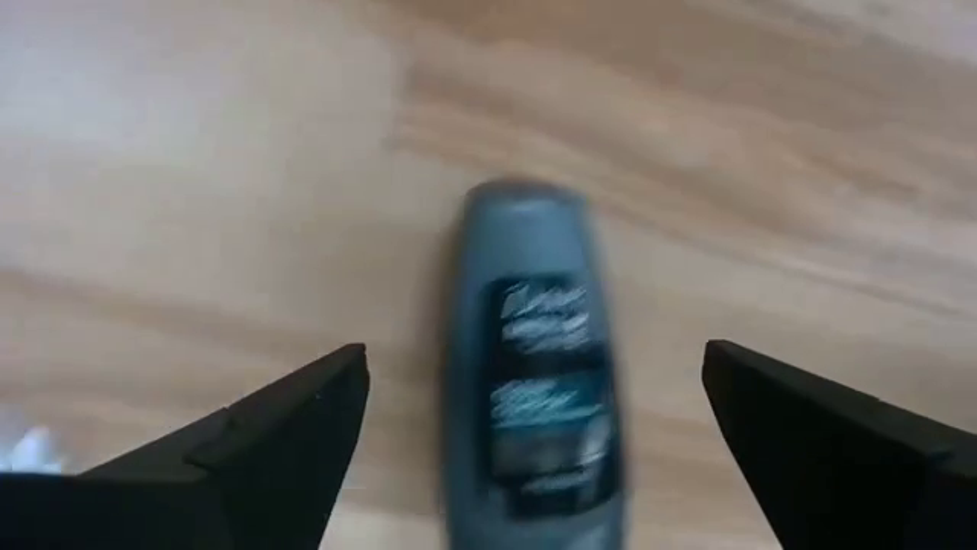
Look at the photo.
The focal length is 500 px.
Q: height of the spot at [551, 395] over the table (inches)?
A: 0.7
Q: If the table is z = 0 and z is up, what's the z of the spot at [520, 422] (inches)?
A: 0.8
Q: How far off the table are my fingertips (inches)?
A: 1.1
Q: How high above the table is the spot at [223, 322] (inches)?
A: 0.0
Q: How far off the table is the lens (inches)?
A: 5.0
